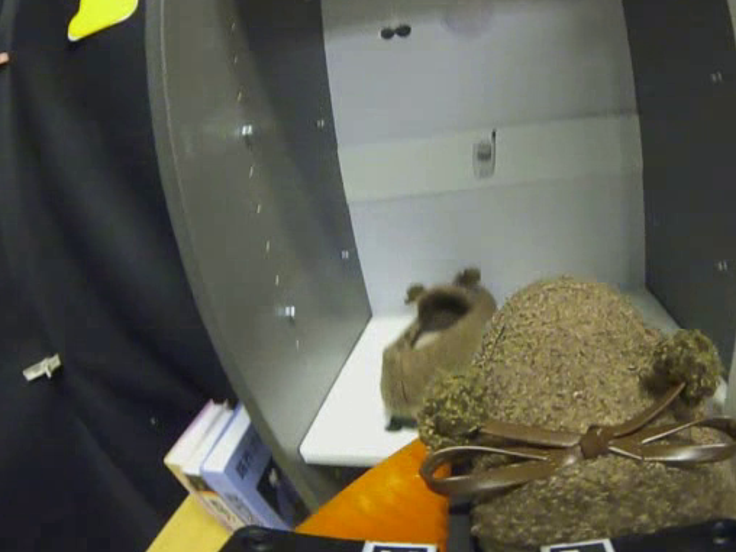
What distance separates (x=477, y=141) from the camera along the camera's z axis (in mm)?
474

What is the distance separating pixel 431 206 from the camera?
51.3cm

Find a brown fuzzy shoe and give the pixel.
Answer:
(587, 404)

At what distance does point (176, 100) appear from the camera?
0.251 meters

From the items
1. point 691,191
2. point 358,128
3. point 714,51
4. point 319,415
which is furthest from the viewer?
point 358,128

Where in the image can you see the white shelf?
(344, 419)

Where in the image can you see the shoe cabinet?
(481,57)

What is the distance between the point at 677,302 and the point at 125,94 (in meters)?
0.857

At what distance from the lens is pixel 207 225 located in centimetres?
28.4

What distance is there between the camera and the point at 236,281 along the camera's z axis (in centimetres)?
31.0

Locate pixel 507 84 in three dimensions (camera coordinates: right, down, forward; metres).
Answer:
(0.139, -0.229, 0.443)

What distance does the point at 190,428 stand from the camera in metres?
0.535

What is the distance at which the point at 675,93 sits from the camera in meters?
0.297

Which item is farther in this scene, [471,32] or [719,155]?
[471,32]

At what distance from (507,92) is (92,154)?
70.5 cm

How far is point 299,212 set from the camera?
40.9cm

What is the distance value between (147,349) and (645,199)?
0.864m

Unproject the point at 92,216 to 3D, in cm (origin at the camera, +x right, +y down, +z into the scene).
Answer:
(-51.2, -9.9, 75.6)

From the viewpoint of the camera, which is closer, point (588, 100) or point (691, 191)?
point (691, 191)

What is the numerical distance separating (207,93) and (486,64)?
304 millimetres
